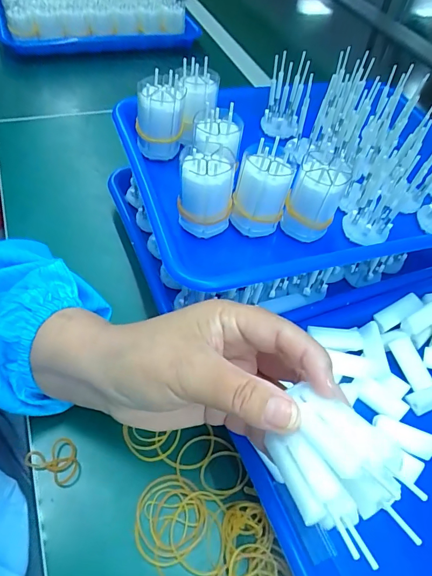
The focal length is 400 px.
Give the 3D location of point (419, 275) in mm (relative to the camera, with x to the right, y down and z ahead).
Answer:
(201, -13, 395)

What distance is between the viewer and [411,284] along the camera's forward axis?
384 millimetres

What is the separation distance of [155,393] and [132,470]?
0.363 feet

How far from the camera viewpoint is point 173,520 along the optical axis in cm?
26.5

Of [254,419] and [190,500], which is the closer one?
[254,419]

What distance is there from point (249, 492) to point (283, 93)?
36.3 cm

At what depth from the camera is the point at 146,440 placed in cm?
29.3

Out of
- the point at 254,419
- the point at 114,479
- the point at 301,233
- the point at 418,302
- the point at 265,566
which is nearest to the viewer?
the point at 254,419

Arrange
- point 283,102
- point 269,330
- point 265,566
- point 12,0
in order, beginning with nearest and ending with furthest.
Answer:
point 269,330 → point 265,566 → point 283,102 → point 12,0

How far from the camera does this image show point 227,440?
30.0cm

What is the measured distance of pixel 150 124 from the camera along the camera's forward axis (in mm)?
356

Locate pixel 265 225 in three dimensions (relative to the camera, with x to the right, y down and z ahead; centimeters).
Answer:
(3.9, -4.9, 31.1)

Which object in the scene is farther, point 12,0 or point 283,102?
point 12,0

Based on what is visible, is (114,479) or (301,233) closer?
(114,479)

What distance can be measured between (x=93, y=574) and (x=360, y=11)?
163.8 centimetres

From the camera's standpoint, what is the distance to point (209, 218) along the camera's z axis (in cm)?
29.8

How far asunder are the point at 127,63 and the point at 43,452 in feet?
2.062

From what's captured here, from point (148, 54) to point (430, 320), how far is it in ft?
1.963

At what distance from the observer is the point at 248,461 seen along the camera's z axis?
10.63 inches

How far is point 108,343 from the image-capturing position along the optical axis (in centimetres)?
23.1

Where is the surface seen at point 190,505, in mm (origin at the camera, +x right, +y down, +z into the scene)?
(-17, 147, 271)

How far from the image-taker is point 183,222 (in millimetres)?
316

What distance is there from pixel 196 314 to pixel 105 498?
0.491 ft
